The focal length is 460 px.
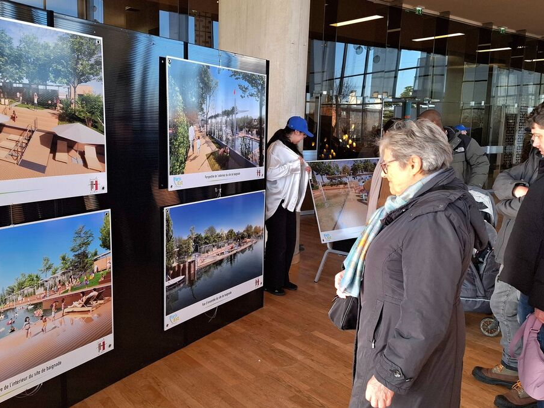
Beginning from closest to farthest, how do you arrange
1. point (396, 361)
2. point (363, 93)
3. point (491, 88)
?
point (396, 361), point (363, 93), point (491, 88)

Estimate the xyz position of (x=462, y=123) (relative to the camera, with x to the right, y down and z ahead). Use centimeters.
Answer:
(456, -194, 1155)

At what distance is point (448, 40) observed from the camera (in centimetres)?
1084

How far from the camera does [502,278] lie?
8.79ft

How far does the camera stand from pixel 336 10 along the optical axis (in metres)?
8.20

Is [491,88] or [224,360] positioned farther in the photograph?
[491,88]

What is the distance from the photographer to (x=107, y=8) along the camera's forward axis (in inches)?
201

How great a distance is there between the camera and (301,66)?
17.8 ft

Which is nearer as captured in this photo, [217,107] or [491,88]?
[217,107]

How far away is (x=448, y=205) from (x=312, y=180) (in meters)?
3.40

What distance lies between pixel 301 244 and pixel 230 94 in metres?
3.62

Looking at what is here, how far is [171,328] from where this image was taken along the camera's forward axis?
11.0 feet

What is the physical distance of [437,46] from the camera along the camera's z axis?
1057 centimetres

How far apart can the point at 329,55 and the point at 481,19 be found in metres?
5.35

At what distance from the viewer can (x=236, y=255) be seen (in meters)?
3.87

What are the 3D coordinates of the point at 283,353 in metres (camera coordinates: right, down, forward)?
(0.09, 1.14, 3.55)

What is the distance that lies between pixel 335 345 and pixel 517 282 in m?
1.60

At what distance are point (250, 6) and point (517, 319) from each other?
4.24 meters

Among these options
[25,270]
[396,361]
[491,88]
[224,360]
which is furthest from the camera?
[491,88]

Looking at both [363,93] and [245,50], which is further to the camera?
[363,93]

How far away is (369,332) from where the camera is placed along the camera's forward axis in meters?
1.74

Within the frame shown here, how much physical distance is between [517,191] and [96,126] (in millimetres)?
2543

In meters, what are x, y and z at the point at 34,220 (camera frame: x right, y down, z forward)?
(-1.22, 0.08, 2.29)
